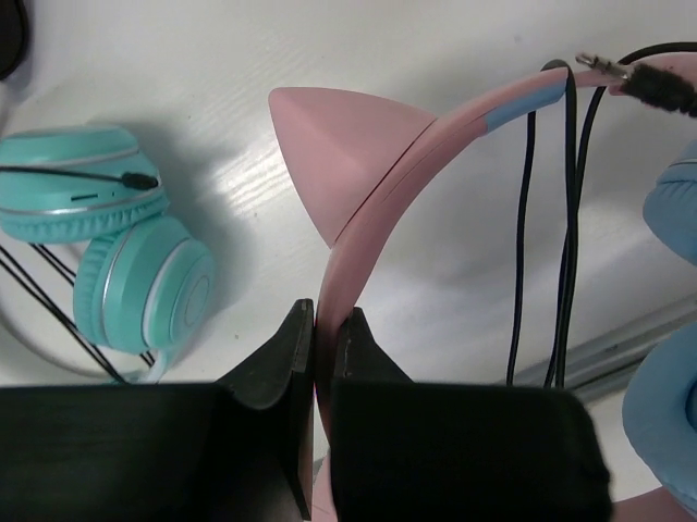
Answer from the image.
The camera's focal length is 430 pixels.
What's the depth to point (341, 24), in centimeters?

23.9

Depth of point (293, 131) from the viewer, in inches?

5.0

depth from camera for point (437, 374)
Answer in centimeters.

30.3

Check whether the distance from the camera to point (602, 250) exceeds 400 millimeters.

No

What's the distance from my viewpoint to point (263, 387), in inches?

3.0

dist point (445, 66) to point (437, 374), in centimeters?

20.1

